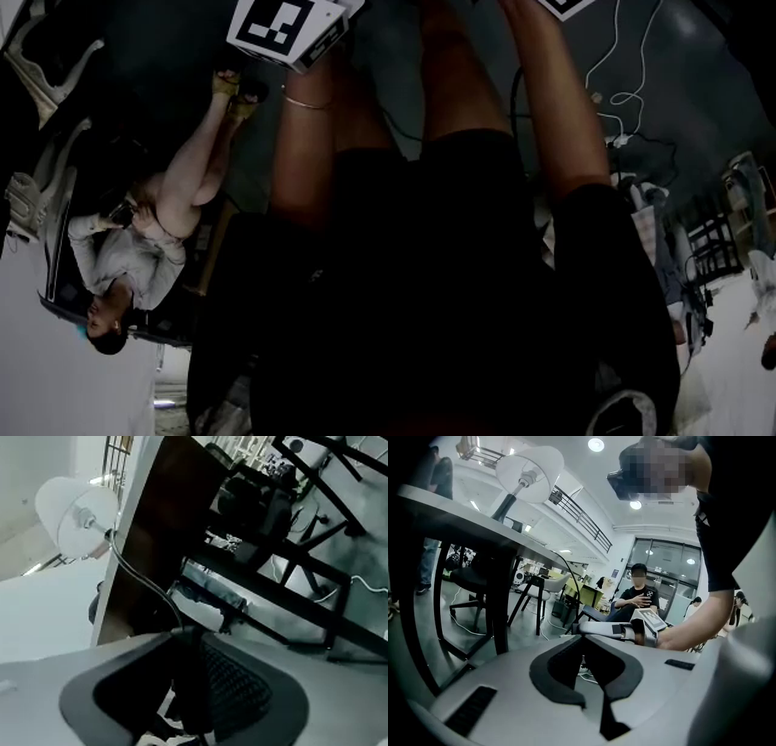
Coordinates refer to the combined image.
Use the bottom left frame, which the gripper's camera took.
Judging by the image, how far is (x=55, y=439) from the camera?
2536 millimetres

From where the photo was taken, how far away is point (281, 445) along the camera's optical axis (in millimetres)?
498

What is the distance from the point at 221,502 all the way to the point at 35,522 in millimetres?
5473

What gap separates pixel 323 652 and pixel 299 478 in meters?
0.732

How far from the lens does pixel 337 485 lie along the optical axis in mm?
989

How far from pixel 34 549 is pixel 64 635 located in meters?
4.276

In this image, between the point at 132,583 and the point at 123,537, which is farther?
the point at 132,583

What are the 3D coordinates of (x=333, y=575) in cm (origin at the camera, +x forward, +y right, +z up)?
(64.9, 56.6, 3.8)

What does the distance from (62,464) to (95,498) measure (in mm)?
4918

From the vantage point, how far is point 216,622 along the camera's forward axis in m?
2.127

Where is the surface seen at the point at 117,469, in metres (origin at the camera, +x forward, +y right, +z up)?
(3.134, -1.651, 2.490)

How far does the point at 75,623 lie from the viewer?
5.687 feet

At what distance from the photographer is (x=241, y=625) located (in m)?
1.744

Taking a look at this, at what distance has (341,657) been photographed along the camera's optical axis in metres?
0.570

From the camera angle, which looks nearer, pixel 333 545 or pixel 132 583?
pixel 132 583

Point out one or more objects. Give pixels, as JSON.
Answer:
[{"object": "dark cord", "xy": [150, 583]}, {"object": "big white shade", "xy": [71, 514]}]

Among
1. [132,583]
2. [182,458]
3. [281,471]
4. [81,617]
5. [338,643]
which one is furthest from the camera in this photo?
[81,617]

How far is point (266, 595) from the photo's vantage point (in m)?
0.358
